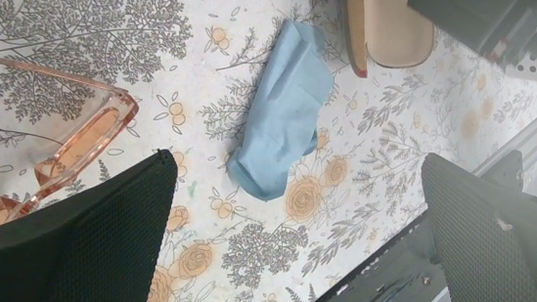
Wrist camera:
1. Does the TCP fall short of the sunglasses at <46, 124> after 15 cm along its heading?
no
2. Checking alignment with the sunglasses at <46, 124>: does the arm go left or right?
left
